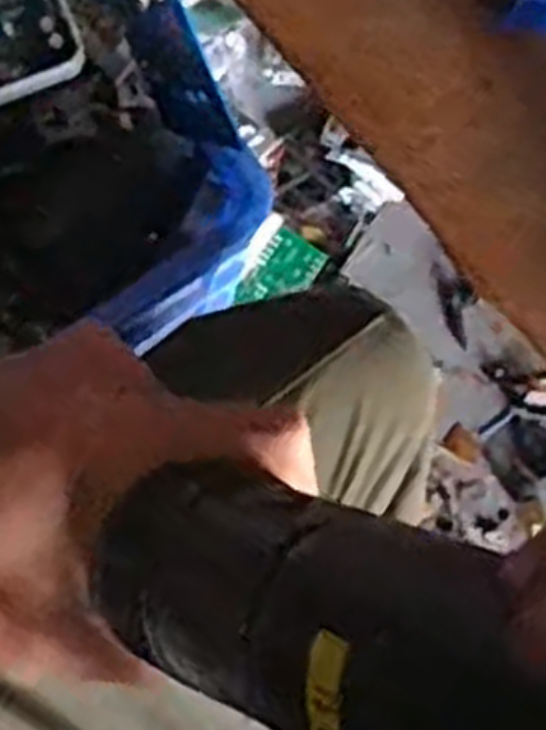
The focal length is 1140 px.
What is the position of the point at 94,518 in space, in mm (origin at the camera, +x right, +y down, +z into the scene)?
(-46, 39, 289)

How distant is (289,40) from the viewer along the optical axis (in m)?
0.46

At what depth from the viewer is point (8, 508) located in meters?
0.29

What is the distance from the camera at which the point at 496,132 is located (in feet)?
1.50

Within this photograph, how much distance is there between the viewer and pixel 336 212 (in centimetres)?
121.0

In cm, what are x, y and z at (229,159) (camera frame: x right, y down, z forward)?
(-3.1, -14.1, 78.2)

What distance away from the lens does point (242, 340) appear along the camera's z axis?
674 mm

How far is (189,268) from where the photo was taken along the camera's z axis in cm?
79.7

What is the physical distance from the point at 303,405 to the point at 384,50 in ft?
0.70

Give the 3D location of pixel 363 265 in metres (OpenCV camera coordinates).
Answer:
(0.094, -0.105, 1.215)

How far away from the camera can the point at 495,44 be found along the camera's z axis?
460 mm

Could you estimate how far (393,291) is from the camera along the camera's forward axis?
121.3cm

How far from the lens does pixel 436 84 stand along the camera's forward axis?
457mm
